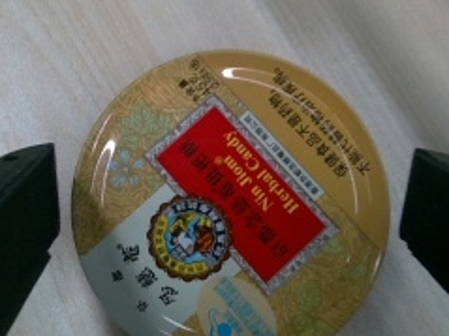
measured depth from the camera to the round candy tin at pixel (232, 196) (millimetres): 89
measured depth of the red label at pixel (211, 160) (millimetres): 91
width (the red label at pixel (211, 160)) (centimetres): 1.4
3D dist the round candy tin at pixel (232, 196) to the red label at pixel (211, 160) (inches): 0.4
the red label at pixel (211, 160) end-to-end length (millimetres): 35
